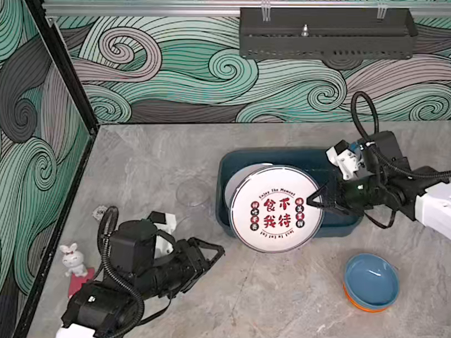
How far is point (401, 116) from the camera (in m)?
1.280
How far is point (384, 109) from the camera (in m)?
1.254
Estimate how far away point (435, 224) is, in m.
0.590
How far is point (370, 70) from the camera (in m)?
1.155
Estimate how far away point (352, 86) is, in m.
1.200
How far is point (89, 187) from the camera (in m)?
1.098
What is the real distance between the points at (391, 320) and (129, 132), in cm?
89.4
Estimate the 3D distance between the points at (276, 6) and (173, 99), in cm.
46.6
